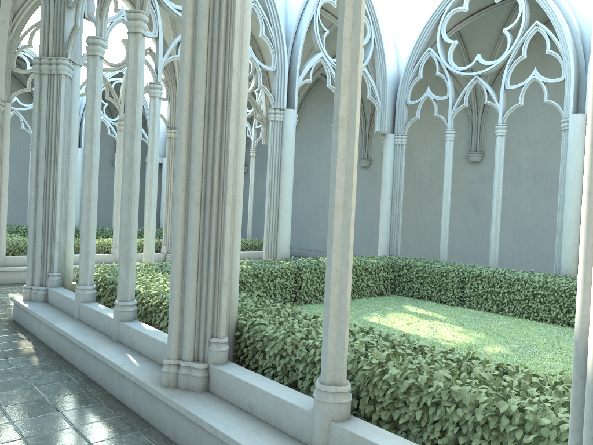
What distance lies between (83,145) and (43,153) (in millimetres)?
14108

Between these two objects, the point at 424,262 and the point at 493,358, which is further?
the point at 424,262

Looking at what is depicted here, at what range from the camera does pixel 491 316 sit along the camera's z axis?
32.6ft

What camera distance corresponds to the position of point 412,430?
329cm

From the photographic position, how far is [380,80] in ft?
42.5

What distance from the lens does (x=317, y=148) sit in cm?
2185

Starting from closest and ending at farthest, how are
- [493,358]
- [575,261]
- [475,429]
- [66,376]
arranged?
[475,429] < [66,376] < [493,358] < [575,261]

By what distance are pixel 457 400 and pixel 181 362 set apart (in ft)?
7.73

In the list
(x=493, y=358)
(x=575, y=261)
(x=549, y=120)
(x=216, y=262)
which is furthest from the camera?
(x=549, y=120)

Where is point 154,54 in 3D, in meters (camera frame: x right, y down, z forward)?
(-3.86, -4.55, 13.94)

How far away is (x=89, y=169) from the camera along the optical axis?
674cm

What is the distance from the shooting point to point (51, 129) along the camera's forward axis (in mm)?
7800

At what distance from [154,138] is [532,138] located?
1117 centimetres

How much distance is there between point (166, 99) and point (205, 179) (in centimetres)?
1072

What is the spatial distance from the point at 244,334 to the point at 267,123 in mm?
12619

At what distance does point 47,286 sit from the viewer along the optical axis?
7812mm

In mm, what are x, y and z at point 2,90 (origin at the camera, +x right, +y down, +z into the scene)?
(-6502, -2909, 11339)

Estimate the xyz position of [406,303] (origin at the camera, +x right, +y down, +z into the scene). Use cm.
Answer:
(234, 173, 1091)

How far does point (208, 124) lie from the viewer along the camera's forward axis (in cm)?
437

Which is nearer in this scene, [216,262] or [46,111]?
[216,262]

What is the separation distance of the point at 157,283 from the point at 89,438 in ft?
8.33

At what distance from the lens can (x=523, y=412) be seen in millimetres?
2941

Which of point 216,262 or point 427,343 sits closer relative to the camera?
point 427,343
